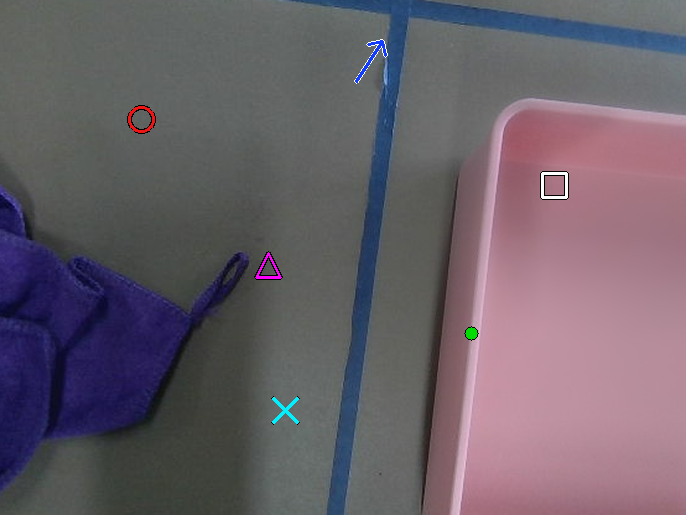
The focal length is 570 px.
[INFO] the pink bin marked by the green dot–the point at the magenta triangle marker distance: 13.8 cm
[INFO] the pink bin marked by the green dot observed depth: 23.0 cm
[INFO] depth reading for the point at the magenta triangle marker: 32.7 cm
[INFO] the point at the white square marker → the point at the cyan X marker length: 20.1 cm
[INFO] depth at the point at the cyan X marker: 33.2 cm
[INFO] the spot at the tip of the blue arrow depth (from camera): 32.0 cm
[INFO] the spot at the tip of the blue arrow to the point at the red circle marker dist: 14.1 cm
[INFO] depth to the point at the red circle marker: 32.2 cm
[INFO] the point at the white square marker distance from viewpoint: 32.2 cm
